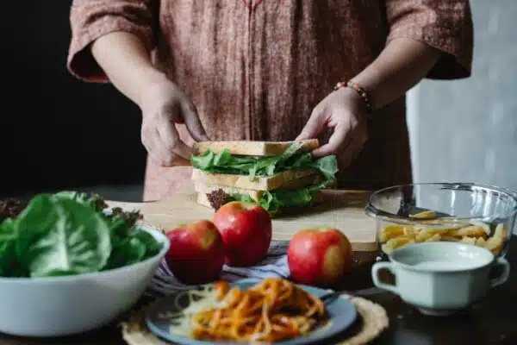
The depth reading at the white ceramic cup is 1.10 meters.
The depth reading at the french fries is 1.24 meters.
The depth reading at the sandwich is 1.56 meters.
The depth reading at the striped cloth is 1.27 meters.
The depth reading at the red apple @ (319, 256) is 1.22 meters.
